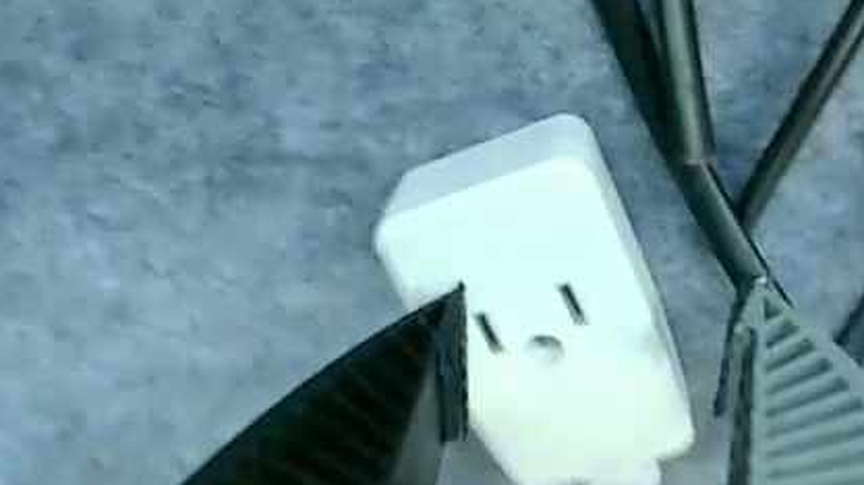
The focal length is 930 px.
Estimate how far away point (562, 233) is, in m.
0.120
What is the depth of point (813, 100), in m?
0.121
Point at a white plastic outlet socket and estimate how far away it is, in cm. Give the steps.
Location: (529, 258)
Opposite edges: (470, 358), (653, 285)
Apparent size = sqrt((653 - 470)^2 + (358 - 285)^2) = 197 px
Actual size ≈ 2.7 cm
Distance from the camera = focal length * actual size / apparent size = 930 * 2.7 / 197 = 12.7 cm
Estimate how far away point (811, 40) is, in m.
0.119
